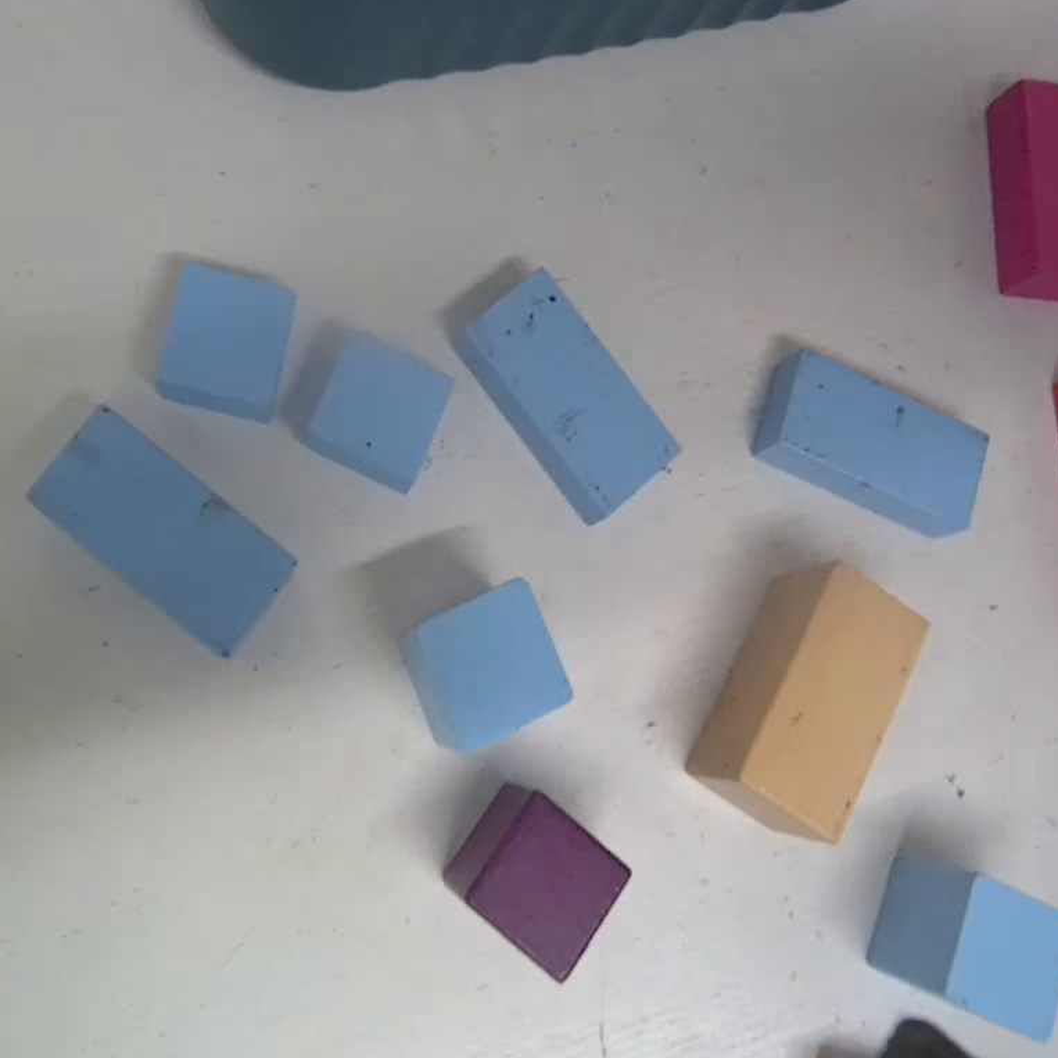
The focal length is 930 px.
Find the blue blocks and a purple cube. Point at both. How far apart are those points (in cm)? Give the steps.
Blue blocks: at (563, 395), depth ≈ 24.5 cm
Purple cube: at (537, 882), depth ≈ 21.2 cm
Difference in the image plane ≈ 10.9 cm
Depth difference = 24.5 - 21.2 = 3.3 cm
Straight-line distance = √(difference in the image plane² + depth difference²) = √(10.9² + 3.3²) = 11.4 cm
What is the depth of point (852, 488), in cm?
26.2
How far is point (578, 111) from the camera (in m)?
0.275
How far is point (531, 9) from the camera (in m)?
0.240
